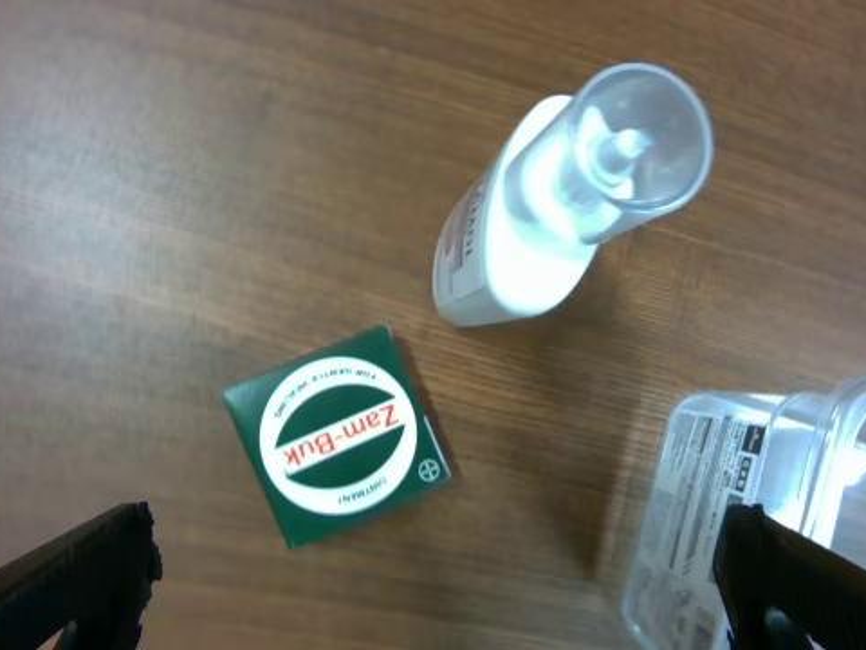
Scanning this image left to right, as in English, would you reach the white lotion bottle at pixel [601, 165] after or before the centre?

After.

Were the white lotion bottle at pixel [601, 165] exchanged with an item placed at the very middle of the picture, in which direction, left or right, would the item be carried?

Right.

